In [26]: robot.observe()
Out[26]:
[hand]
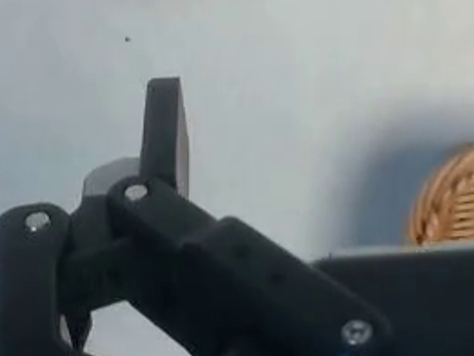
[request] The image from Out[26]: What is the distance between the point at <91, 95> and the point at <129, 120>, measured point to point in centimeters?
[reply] 2.1
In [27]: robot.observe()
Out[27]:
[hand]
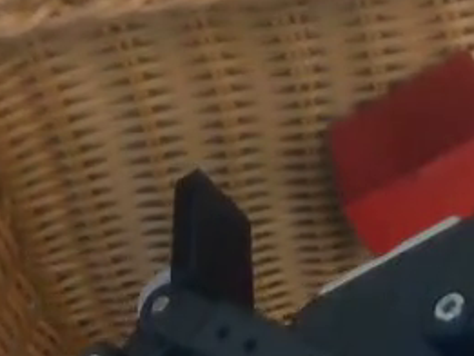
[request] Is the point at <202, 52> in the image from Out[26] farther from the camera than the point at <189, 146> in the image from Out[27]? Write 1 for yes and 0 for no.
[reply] 1
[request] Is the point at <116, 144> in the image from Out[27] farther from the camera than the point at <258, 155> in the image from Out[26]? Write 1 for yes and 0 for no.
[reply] 0
